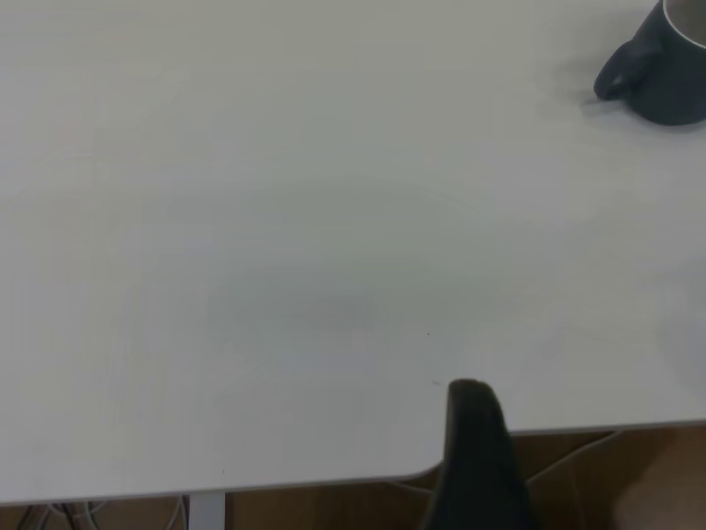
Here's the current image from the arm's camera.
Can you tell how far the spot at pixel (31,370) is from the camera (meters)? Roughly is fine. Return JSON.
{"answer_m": 0.48}
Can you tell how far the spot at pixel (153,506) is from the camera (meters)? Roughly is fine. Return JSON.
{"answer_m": 1.32}
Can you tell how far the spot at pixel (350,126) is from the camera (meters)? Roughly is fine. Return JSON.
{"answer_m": 0.57}
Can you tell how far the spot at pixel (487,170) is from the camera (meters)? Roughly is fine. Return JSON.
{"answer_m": 0.55}
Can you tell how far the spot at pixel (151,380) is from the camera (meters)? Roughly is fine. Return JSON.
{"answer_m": 0.47}
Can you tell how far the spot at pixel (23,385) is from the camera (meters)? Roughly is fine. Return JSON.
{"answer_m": 0.47}
